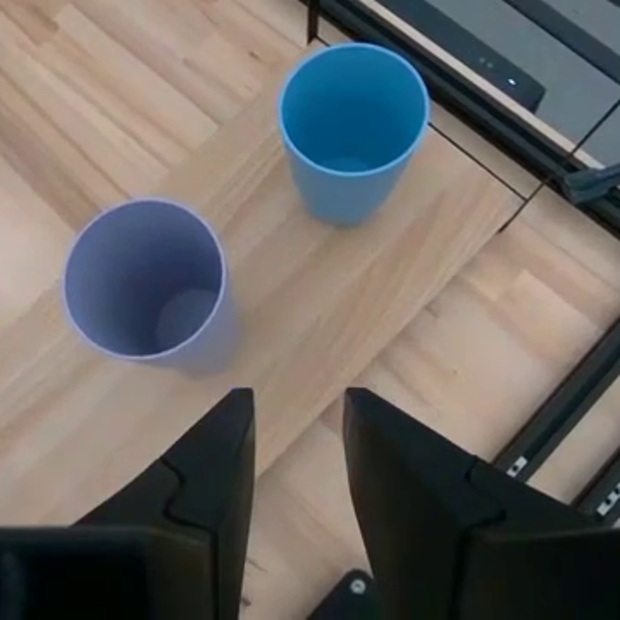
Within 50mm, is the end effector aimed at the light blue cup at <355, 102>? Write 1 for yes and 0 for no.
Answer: 0
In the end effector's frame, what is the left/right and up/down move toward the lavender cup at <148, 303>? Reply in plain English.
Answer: To line the gripper up with the lavender cup at <148, 303> in its own frame, it should move 3.1in to the left and 2.5in down.
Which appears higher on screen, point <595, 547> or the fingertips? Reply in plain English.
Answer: In the photo, the fingertips appear higher than point <595, 547>.
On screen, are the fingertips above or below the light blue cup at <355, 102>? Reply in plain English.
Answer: In the photo, the fingertips are below the light blue cup at <355, 102>.
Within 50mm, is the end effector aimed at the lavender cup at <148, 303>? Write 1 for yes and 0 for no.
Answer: 0
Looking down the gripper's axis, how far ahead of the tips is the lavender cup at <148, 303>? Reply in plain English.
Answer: Moving straight along its axis, the tool tip reaches the level of the lavender cup at <148, 303> after 9.5in.
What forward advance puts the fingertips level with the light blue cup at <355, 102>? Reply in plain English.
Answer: Projected onto the approach axis, the distance from the fingertips to the light blue cup at <355, 102> comes to 10.5in.
